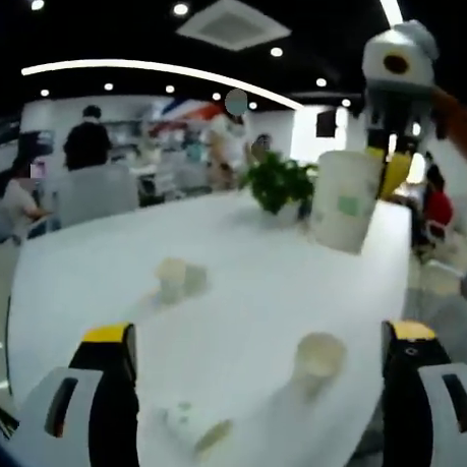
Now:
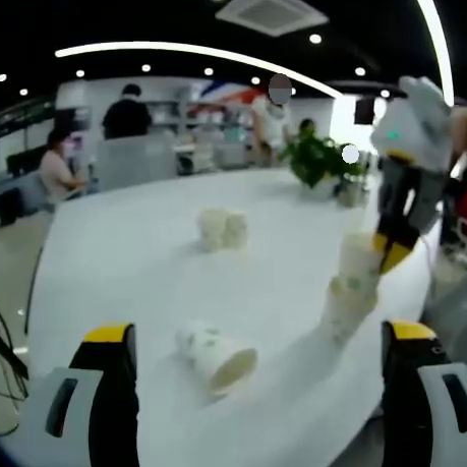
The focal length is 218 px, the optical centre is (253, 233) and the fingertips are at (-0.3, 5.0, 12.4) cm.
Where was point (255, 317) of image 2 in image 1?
[226, 377]
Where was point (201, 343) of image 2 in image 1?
[175, 420]
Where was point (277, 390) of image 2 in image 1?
[256, 447]
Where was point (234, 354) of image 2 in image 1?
[209, 430]
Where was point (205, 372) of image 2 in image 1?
[184, 446]
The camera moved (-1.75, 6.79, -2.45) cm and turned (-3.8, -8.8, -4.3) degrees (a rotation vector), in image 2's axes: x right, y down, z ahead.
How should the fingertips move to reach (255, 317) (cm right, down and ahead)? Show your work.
Same point in image 1: (226, 377)
Lens distortion: too large to triangulate
Depth ≈ 32.7 cm
Right of the camera ≈ 0.4 cm
Down from the camera ≈ 13.4 cm
From the fingertips = (right, down, depth) - fingertips = (0.4, 13.4, 32.7) - (-0.3, 5.0, 12.4) = (0.7, 8.4, 20.3) cm
Between the fingers? no
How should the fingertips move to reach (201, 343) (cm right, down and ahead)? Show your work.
Same point in image 1: (175, 420)
Lens distortion: too large to triangulate
Depth ≈ 21.3 cm
Right of the camera ≈ -5.7 cm
Down from the camera ≈ 12.2 cm
From the fingertips = (right, down, depth) - fingertips = (-5.7, 12.2, 21.3) - (-0.3, 5.0, 12.4) = (-5.4, 7.2, 8.9) cm
Between the fingers? no
